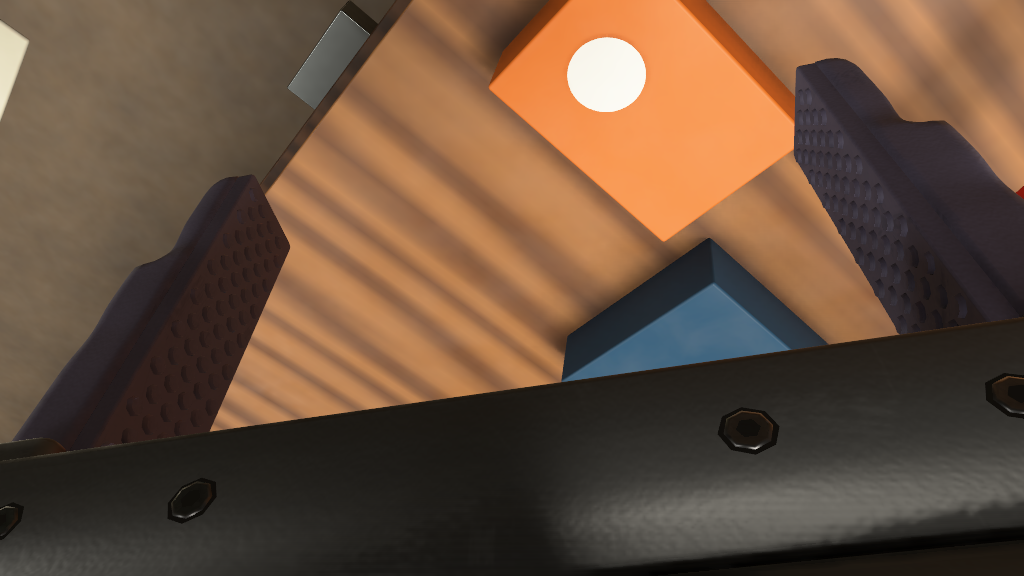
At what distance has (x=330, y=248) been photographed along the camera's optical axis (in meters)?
0.540

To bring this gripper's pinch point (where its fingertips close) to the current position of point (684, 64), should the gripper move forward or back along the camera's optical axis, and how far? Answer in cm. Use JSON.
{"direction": "forward", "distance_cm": 20.8}

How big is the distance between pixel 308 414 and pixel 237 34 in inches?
38.13

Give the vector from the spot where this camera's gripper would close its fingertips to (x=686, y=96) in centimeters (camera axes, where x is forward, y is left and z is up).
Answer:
(21.8, -8.8, 7.3)

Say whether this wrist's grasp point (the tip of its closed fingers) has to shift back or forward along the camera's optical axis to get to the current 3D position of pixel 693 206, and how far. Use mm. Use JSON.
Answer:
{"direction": "forward", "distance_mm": 260}

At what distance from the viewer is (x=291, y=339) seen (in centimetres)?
61.3

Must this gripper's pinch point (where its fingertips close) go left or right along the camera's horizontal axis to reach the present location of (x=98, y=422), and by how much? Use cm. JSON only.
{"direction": "left", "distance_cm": 5.9}

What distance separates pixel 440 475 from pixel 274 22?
4.721ft

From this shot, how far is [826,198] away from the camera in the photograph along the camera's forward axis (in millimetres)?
129

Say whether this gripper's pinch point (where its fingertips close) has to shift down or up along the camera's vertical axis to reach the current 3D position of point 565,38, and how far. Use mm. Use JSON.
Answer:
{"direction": "up", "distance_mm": 99}

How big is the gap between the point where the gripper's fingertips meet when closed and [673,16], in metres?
0.233

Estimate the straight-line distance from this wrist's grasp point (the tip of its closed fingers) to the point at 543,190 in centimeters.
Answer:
33.0

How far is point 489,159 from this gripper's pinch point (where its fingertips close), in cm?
32.4

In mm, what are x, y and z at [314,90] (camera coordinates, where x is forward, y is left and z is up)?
(794, 219, 219)

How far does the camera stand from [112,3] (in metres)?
1.360

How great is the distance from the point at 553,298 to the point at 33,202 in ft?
5.538

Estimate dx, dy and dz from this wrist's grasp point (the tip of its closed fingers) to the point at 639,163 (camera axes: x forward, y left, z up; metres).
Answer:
(0.247, -0.069, 0.043)

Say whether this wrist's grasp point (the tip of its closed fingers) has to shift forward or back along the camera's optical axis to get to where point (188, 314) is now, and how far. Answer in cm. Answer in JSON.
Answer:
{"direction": "back", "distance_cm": 2.9}

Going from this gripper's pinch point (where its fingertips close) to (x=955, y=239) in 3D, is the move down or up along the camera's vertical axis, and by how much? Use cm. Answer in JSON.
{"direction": "down", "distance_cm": 2.0}

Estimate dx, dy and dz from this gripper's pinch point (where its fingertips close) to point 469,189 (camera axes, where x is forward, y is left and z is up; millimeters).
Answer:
(336, 30, 41)
